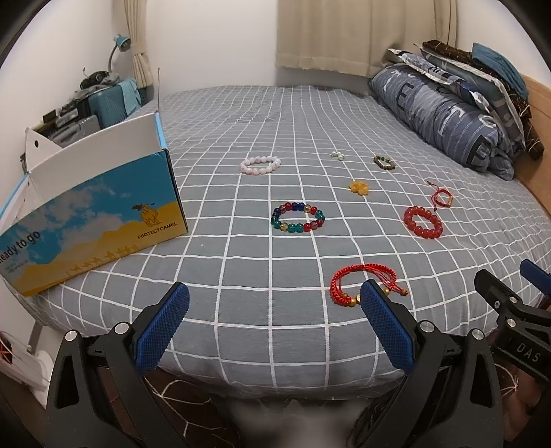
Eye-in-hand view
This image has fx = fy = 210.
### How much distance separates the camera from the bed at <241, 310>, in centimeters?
Approximately 18.0 cm.

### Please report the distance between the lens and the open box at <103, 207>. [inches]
Maybe 6.7 in.

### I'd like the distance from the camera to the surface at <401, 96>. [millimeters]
The camera is 725 mm from the surface at <401, 96>.

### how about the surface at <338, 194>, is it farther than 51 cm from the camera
no

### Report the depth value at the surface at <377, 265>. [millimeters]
Approximately 203 mm.

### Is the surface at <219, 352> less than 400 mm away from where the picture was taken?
yes

